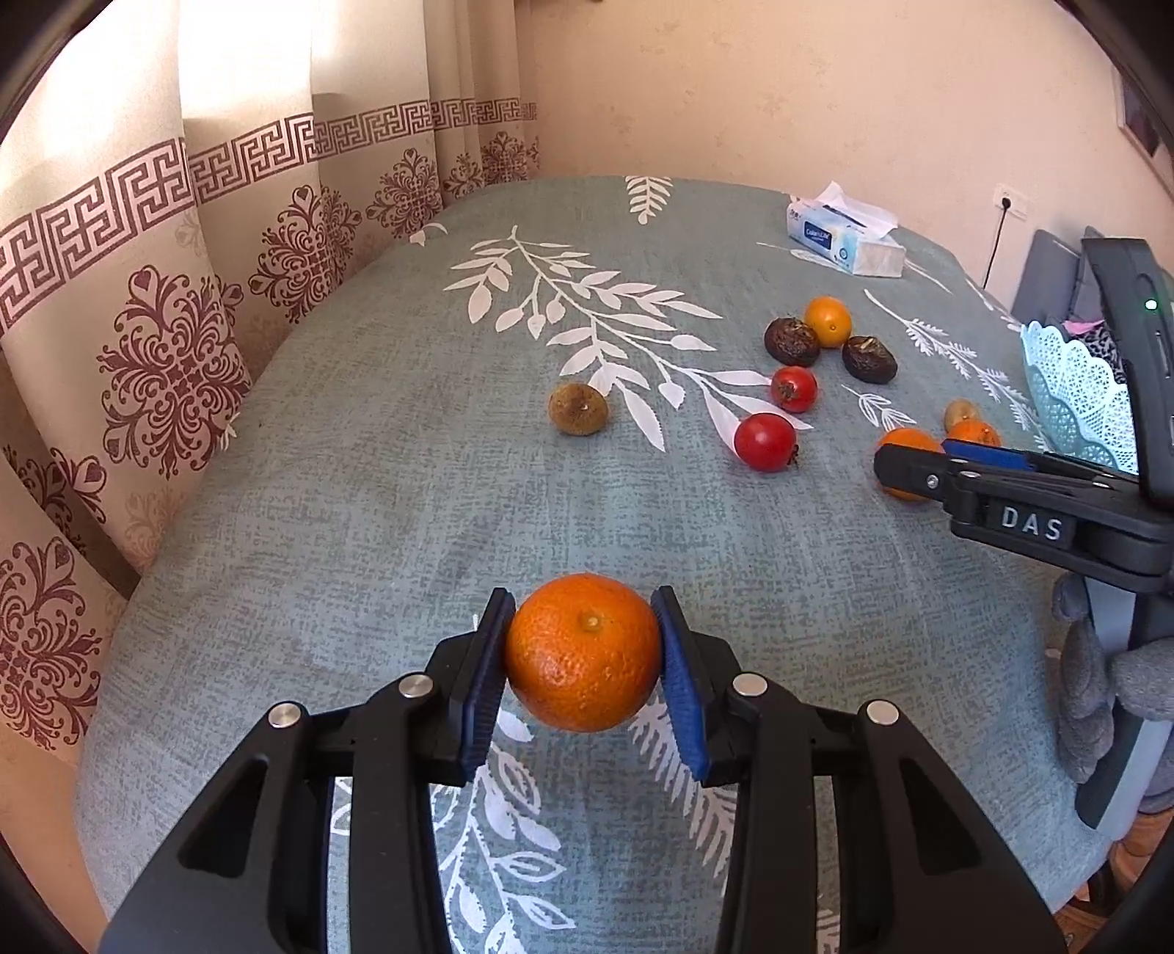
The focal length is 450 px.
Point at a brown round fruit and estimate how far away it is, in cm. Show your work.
Position in the image: (577, 409)
Edge pixels: (547, 409), (608, 409)
Apparent size = 608 − 547 = 61 px
True size ≈ 2.8 cm
Distance = focal length × true size ÷ apparent size = 450 × 2.8 ÷ 61 = 20.7 cm
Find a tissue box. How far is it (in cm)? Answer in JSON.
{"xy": [825, 230], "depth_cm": 38.2}
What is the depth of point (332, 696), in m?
0.125
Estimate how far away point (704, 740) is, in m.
0.066
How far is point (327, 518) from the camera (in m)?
0.172
